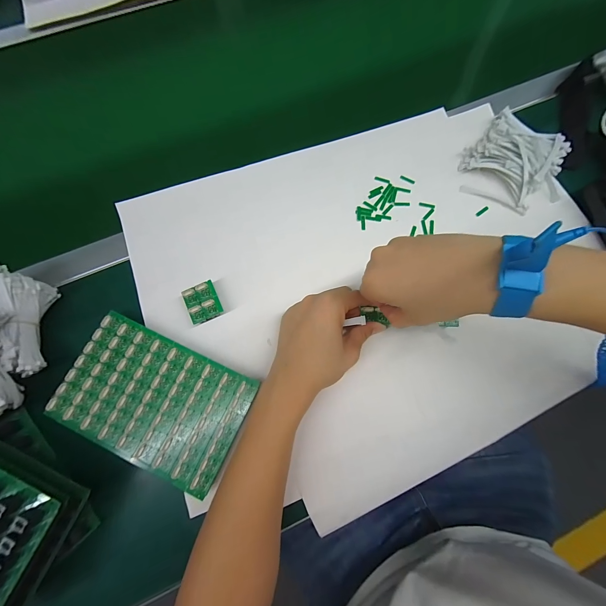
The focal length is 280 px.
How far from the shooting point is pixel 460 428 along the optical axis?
0.311 m

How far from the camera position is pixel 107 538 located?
0.299 m

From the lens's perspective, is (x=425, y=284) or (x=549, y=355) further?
(x=549, y=355)

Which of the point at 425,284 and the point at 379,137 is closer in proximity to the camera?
the point at 425,284

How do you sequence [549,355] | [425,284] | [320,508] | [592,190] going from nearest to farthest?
[425,284] → [320,508] → [549,355] → [592,190]

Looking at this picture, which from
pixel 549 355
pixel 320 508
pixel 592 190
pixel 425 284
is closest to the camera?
pixel 425 284

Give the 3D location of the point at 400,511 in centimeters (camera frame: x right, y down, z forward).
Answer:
(14.8, 31.6, 42.3)

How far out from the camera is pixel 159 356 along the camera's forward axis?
0.999 ft

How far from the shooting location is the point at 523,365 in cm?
31.9

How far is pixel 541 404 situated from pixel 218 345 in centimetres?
37.7

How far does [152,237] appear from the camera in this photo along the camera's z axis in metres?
0.359

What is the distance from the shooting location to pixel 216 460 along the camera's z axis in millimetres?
281

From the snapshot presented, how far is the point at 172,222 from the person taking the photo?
37.0cm

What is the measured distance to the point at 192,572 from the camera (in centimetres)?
23.3

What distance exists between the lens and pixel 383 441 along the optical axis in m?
0.295

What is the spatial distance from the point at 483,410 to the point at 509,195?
0.927ft

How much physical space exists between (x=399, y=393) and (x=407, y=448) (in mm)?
56

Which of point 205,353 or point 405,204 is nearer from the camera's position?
point 205,353

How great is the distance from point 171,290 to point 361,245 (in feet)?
0.816

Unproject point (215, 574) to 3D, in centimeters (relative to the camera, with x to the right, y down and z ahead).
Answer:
(-6.9, 21.4, 22.0)

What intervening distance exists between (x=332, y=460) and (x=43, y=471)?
0.273 meters

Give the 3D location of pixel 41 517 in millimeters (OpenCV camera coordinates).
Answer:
(-212, 174, 226)

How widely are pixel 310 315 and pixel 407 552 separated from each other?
379 mm
